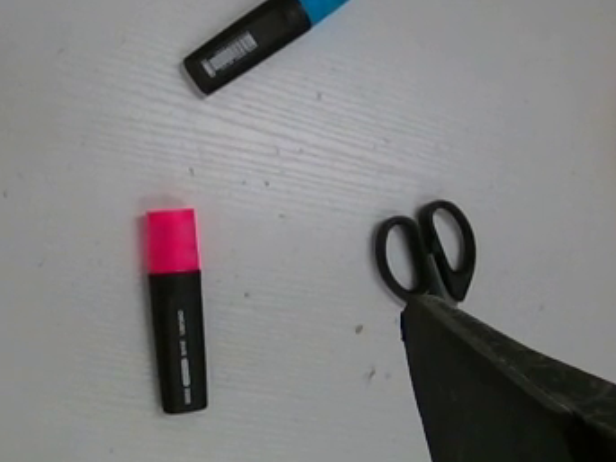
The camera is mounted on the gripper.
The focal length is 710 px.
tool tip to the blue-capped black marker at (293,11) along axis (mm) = 256
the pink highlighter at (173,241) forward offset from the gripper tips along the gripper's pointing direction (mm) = 140
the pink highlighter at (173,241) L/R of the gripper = left
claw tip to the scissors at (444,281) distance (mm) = 299
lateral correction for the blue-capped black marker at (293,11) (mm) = 47 right
